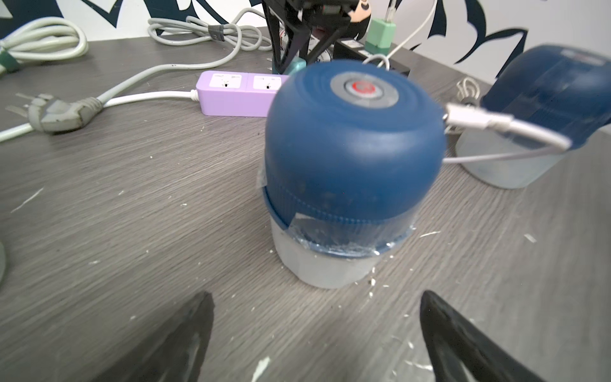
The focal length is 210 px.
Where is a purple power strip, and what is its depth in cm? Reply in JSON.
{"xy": [234, 94], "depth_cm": 24.8}
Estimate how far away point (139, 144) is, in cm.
21.4
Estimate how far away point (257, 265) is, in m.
0.151
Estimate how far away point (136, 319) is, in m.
0.123
